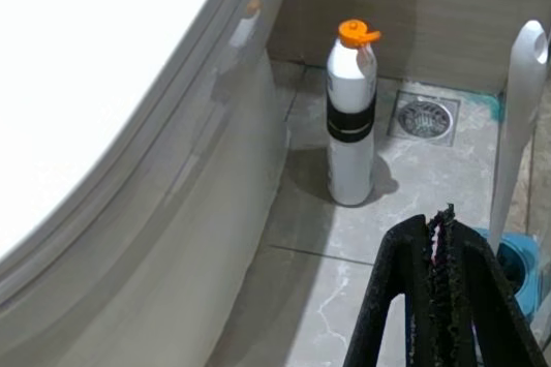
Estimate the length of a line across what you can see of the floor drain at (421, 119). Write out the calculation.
True span ≈ 8.4 cm
Opposite edges: (397, 119), (452, 119)
Apparent span = 452 - 397 = 55 px
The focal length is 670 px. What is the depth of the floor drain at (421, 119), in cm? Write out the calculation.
Depth = focal length · true span / apparent span = 670 · 8.4 / 55 = 102.3 cm
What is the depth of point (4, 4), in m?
0.45
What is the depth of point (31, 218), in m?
0.36
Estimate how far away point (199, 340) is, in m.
0.73
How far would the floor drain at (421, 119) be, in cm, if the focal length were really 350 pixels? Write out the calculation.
Depth = focal length · true span / apparent span = 350 · 8.4 / 55 = 53.5 cm
